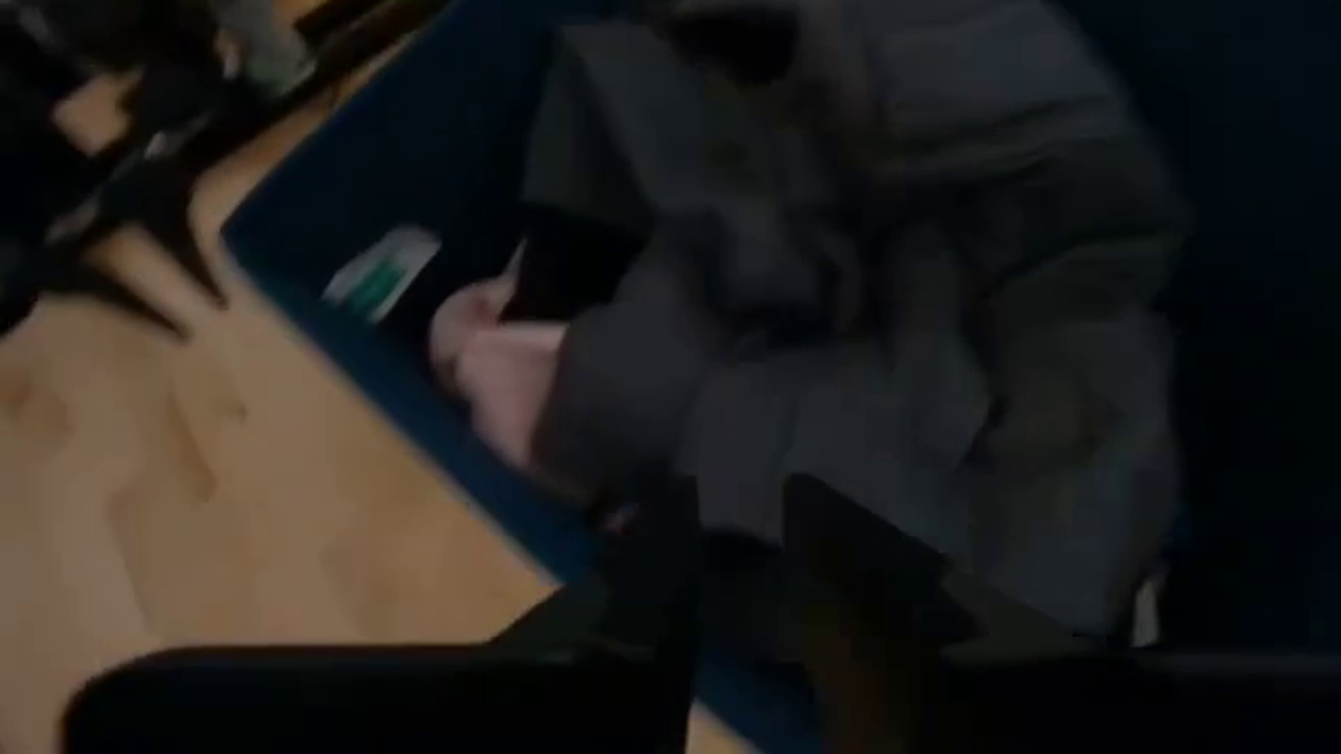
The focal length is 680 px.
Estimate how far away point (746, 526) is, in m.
0.200
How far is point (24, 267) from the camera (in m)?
0.336
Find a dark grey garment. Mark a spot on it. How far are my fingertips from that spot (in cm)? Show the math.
Where the fingertips would meet: pixel (737, 496), depth: about 10.9 cm
Dark grey garment: pixel (876, 331), depth: about 25.9 cm
Ahead = object depth - fingertip depth = 25.9 - 10.9 = 15.0 cm
Right of the fingertips: about 6.8 cm
Down from the fingertips: about -3.7 cm
Distance = sqrt(ahead^2 + right^2 + down^2) = sqrt(15.0^2 + 6.8^2 + (-3.7)^2) = 16.9 cm
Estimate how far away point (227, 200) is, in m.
0.592
